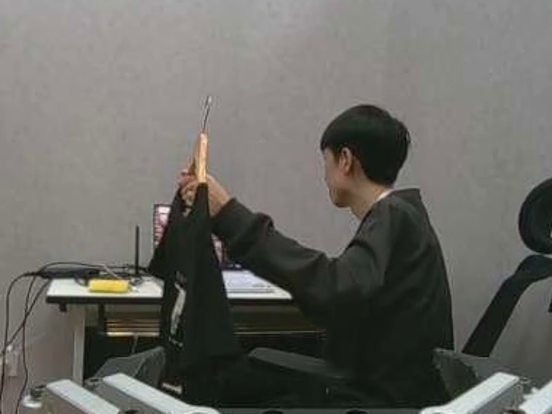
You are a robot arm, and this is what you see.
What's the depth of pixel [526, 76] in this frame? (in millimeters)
1634
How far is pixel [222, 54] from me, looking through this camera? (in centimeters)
220.8
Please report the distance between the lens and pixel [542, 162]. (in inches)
61.0
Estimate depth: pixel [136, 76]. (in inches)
83.2
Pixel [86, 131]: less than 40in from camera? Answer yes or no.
no
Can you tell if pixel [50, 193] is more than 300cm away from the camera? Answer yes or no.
no
